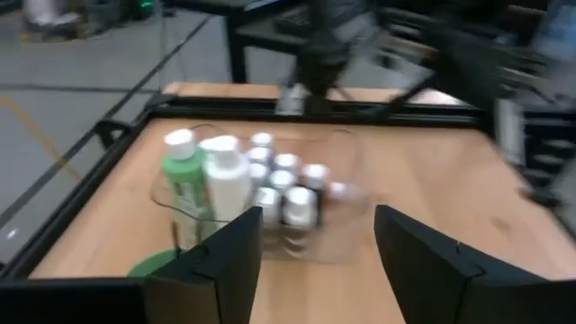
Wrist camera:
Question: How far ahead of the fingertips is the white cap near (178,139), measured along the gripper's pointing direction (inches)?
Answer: 7.7 inches.

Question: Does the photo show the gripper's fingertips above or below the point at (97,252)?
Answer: Above.

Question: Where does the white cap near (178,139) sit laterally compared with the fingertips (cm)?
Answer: Left: 12.7 centimeters.

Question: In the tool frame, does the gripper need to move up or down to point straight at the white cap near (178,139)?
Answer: Down.

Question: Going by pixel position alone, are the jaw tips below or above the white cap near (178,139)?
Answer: Below.

